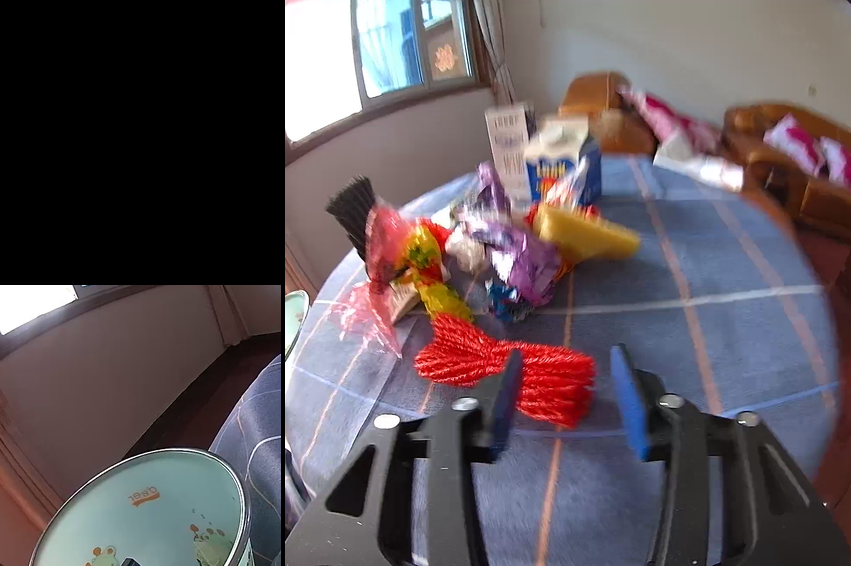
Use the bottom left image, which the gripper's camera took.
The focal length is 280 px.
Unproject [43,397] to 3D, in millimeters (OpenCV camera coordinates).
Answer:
(-425, -136, 1181)

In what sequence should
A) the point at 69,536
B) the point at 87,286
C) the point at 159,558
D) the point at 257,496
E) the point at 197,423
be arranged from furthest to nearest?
the point at 197,423, the point at 87,286, the point at 159,558, the point at 69,536, the point at 257,496

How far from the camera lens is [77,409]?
131.0 centimetres

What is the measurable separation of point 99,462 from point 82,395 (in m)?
0.335

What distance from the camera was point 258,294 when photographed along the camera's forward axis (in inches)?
89.46

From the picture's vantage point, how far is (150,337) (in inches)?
68.41

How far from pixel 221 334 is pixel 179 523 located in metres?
2.410

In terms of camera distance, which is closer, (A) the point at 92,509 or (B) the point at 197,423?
(A) the point at 92,509

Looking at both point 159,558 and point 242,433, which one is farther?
point 159,558

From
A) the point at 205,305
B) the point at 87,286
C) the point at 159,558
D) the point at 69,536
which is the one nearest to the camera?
the point at 69,536

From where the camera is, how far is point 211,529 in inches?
12.80

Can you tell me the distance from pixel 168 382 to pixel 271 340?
4.323 ft

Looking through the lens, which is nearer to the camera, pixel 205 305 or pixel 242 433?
pixel 242 433

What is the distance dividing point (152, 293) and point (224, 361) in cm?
96.2

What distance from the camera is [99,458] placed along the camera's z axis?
138.1cm

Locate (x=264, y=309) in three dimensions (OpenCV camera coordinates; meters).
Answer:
(1.045, -1.149, 2.324)

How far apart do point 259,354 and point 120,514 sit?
7.928ft

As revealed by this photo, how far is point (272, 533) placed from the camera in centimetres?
19.1

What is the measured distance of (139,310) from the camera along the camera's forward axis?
1672 mm

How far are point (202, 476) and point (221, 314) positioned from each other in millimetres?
2412

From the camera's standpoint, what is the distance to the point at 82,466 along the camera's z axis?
1299 mm

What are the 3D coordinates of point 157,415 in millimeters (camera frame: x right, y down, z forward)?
(104, -60, 1744)

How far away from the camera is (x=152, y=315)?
1.760 meters
